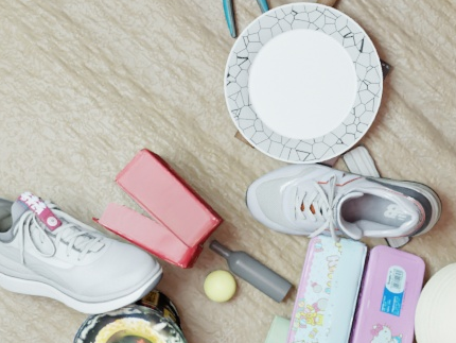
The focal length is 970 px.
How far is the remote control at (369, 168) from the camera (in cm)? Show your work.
Edge pixels: (351, 148), (403, 245)
Real span parallel to the image plane ≈ 13.7 cm
Span in pixels = sqrt((403 - 351)^2 + (245 - 148)^2) = 110 px
Distance = focal length * real span / span in pixels = 970 * 13.7 / 110 = 120.8 cm
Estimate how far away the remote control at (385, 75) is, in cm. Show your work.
Edge pixels: (390, 64), (330, 167)
Real span parallel to the image plane ≈ 14.7 cm
Span in pixels = sqrt((390 - 330)^2 + (167 - 64)^2) = 119 px
Distance = focal length * real span / span in pixels = 970 * 14.7 / 119 = 119.8 cm
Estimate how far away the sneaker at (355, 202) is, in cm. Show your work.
Edge pixels: (245, 197), (440, 208)
Real span parallel to the image plane ≈ 23.0 cm
Span in pixels = sqrt((440 - 245)^2 + (208 - 197)^2) = 195 px
Distance = focal length * real span / span in pixels = 970 * 23.0 / 195 = 114.4 cm
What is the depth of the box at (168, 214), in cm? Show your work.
Edge pixels: (115, 177), (207, 238)
Real span parallel to the image plane ≈ 13.1 cm
Span in pixels = sqrt((207 - 115)^2 + (238 - 177)^2) = 110 px
Distance = focal length * real span / span in pixels = 970 * 13.1 / 110 = 115.5 cm
